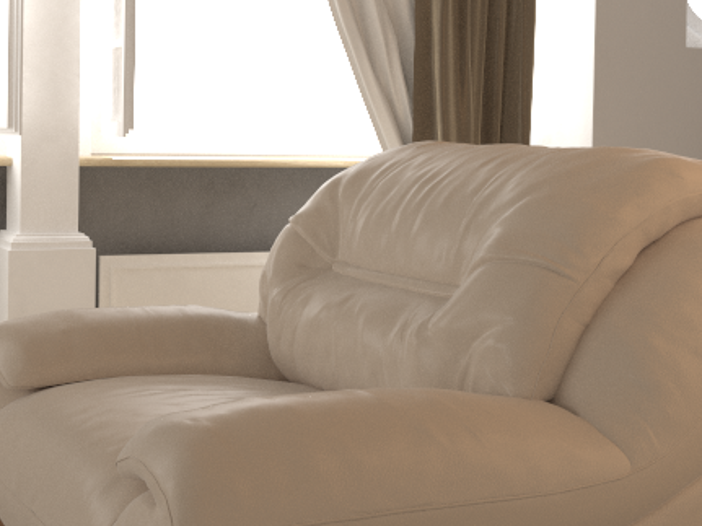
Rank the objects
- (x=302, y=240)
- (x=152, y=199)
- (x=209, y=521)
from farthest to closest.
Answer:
(x=152, y=199), (x=302, y=240), (x=209, y=521)

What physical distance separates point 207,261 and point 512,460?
3632 millimetres

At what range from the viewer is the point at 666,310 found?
2058mm

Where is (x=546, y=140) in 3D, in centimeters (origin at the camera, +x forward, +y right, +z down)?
(547, 74, -46)

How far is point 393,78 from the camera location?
5023 millimetres

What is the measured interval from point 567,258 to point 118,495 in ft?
2.34

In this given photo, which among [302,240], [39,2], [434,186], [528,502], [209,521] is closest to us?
[209,521]

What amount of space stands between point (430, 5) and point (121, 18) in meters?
1.10

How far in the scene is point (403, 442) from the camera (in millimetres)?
1848

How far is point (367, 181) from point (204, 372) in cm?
47

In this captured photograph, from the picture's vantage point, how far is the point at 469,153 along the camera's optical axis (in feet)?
8.40

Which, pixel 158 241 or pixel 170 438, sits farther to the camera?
pixel 158 241

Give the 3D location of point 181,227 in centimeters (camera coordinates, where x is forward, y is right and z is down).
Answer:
(550, -65, -14)

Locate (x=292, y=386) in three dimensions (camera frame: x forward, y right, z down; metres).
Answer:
(2.59, -0.10, 0.22)

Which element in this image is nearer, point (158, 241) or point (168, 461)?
point (168, 461)

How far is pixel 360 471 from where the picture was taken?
180 cm

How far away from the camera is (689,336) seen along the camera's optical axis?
2043mm

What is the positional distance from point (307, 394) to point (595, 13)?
11.5ft

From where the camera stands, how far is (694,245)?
2.14 metres

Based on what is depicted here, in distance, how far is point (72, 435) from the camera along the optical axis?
2218 mm

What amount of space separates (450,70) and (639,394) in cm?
307

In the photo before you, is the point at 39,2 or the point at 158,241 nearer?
the point at 39,2

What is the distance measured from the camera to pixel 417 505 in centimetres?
181
